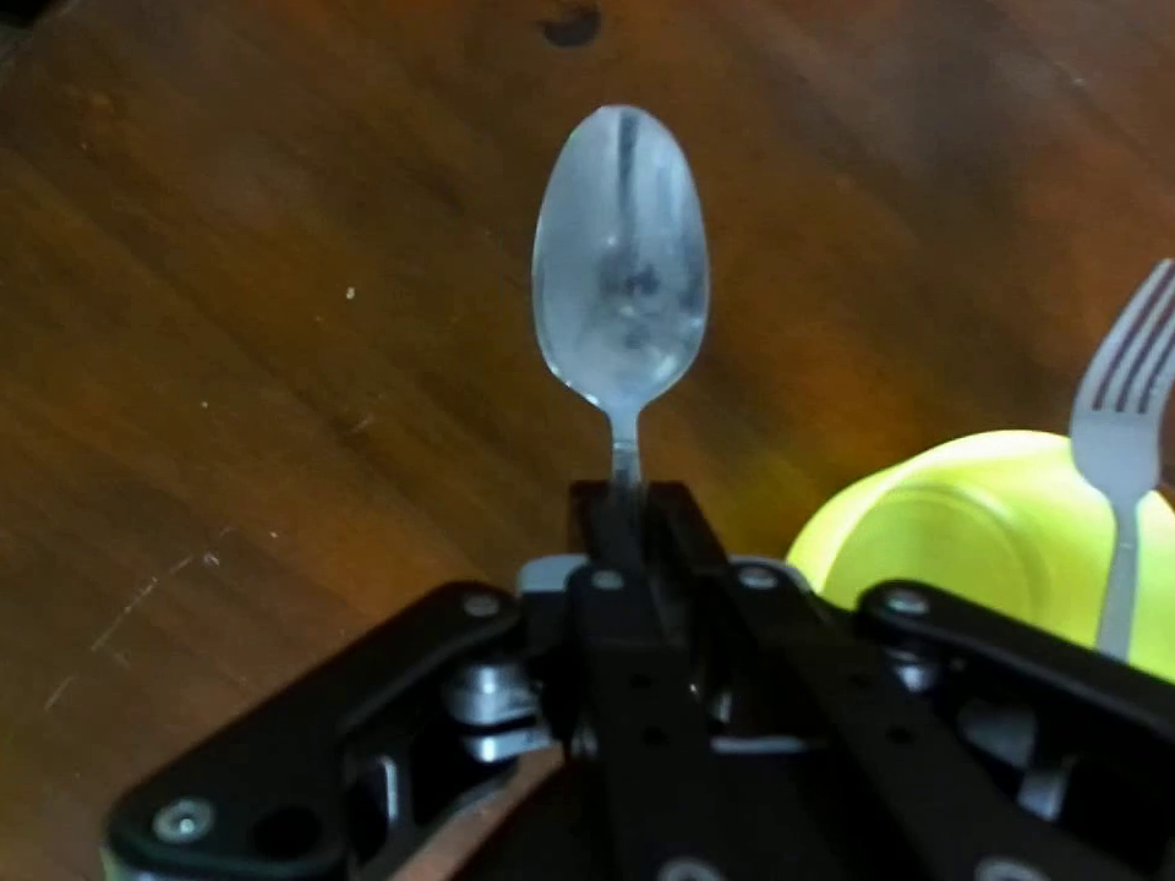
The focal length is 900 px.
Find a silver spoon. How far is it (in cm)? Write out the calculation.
Location: (621, 256)
Edge pixels: (531, 296), (708, 296)
Apparent size = 708 - 531 = 177 px
True size ≈ 3.3 cm
Depth = focal length × true size / apparent size = 900 × 3.3 / 177 = 16.8 cm
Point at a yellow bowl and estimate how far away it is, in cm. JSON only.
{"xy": [1003, 459], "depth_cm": 25.4}
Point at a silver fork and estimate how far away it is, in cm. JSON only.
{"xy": [1119, 453], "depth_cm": 24.4}
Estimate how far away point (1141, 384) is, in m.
0.247
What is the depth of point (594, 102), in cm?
27.7
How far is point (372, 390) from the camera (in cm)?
27.0
